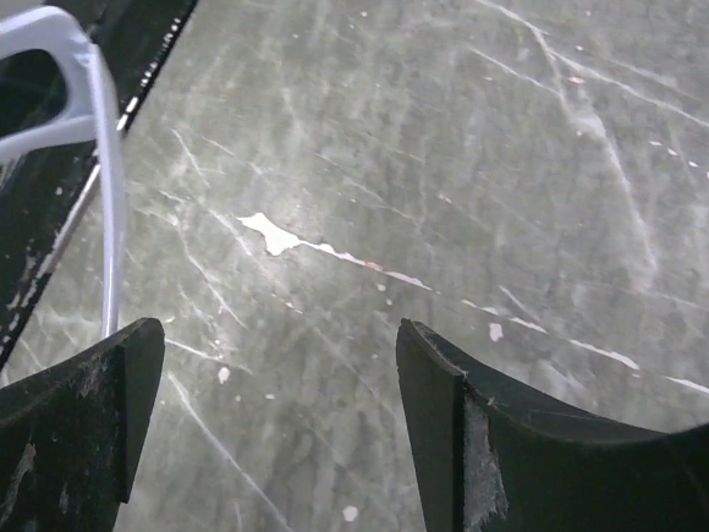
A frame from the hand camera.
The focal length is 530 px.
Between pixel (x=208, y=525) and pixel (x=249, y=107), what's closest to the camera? pixel (x=208, y=525)
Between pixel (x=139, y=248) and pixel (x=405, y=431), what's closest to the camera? pixel (x=405, y=431)
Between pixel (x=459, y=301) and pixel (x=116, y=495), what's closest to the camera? pixel (x=116, y=495)
